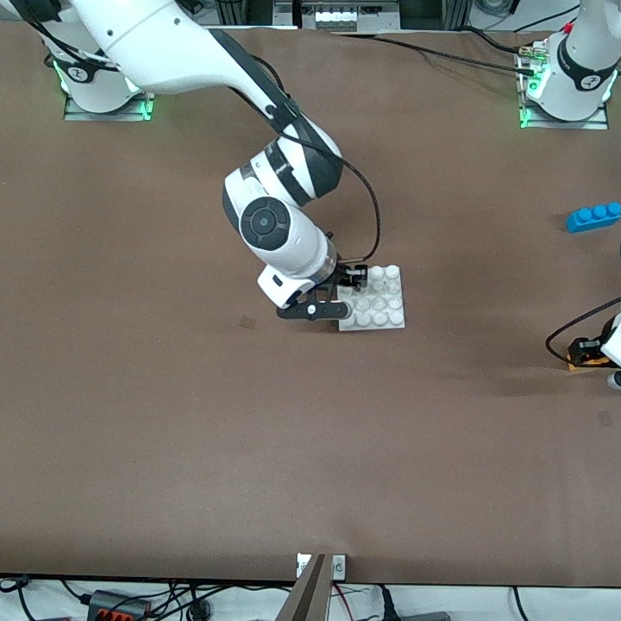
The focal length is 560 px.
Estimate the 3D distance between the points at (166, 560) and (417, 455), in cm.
47.5
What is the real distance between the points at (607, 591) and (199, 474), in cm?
73.4
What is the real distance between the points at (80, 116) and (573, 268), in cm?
112.3
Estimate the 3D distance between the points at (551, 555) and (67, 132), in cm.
130.3
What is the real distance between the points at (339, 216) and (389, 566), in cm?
67.9
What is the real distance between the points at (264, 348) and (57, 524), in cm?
47.6
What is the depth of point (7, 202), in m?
1.200
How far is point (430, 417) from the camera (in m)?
1.049
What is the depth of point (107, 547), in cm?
97.5
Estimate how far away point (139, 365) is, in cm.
108.3
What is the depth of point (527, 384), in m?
1.070
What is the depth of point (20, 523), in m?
0.991
